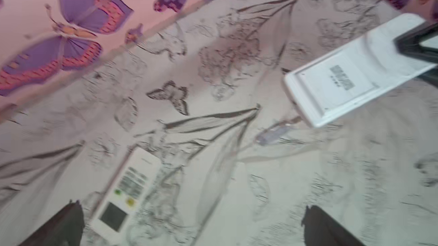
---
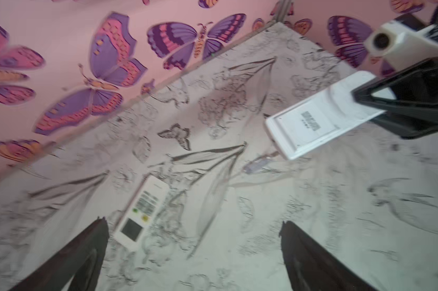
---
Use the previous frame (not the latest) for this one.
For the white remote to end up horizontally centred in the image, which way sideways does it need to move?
Right
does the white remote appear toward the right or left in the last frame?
Left
